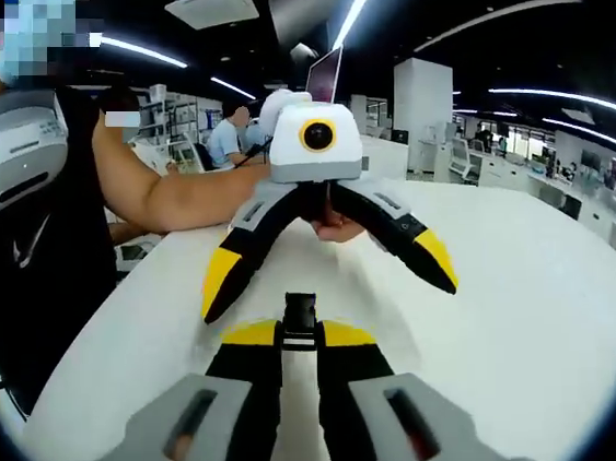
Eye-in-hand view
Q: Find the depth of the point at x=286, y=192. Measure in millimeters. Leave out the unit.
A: 188
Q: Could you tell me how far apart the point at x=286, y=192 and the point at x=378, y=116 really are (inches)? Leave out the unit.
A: 244.2
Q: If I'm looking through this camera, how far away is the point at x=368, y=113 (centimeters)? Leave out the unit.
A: 536.3
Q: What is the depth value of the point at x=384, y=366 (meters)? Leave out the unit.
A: 0.073
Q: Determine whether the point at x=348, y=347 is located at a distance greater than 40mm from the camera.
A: yes
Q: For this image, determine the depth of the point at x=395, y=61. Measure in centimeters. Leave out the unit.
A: 400.8
